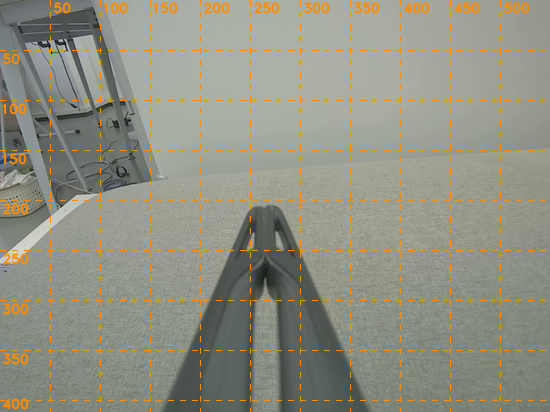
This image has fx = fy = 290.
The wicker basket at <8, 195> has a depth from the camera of 116.6 cm.
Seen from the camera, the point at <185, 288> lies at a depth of 28.3 cm.
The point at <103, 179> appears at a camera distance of 148.5 cm.
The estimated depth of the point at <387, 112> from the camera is 66.8 cm.
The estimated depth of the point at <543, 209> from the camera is 33.6 cm.
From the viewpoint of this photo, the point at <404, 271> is 27.8 cm away.
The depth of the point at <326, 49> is 60.0 cm.
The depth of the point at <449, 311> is 24.2 cm.
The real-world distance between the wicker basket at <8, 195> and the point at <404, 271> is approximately 160.6 cm.
